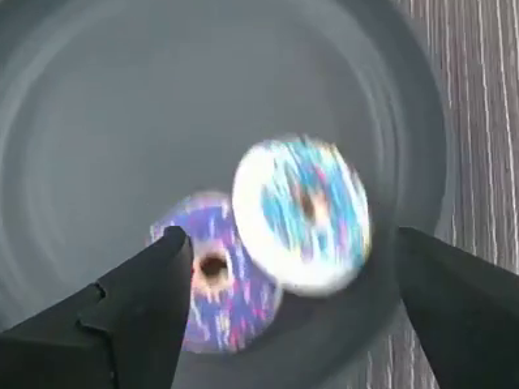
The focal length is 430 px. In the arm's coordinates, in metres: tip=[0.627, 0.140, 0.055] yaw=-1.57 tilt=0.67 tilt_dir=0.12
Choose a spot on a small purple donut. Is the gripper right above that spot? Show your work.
Small purple donut: pixel (236, 296)
Where the gripper would land: (296, 255)
Offset right in the picture ≈ -0.019 m
Offset up in the picture ≈ -0.012 m
Picture right, in the arm's axes = (cos(yaw), sin(yaw)) = (cos(-1.57), sin(-1.57)) = (0.001, -1.000)
Picture up, in the arm's axes = (-sin(yaw), cos(yaw)) = (1.000, 0.001)
Move = offset right × picture right + offset up × picture up = -0.019 × (0.001, -1.000) + (-0.012) × (1.000, 0.001) = (-0.012, 0.019) m
Target = tip + move = (0.627, 0.140) + (-0.012, 0.019) = (0.615, 0.159) m
Distance to move = √((-0.012)² + 0.019²) = 0.022 m
Lined up (within 0.02 m)? 0.022 ≥ 0.02, so no
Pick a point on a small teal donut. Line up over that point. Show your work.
Small teal donut: pixel (300, 206)
Where the gripper would land: (296, 255)
Offset right in the picture ≈ 0.002 m
Offset up in the picture ≈ 0.014 m
Picture right, in the arm's axes = (cos(yaw), sin(yaw)) = (cos(-1.57), sin(-1.57)) = (0.001, -1.000)
Picture up, in the arm's axes = (-sin(yaw), cos(yaw)) = (1.000, 0.001)
Move = offset right × picture right + offset up × picture up = 0.002 × (0.001, -1.000) + 0.014 × (1.000, 0.001) = (0.014, -0.002) m
Target = tip + move = (0.627, 0.140) + (0.014, -0.002) = (0.641, 0.138) m
Distance to move = √(0.014² + (-0.002)²) = 0.014 m
Lined up already (within 0.02 m)? 0.014 < 0.02, so yes
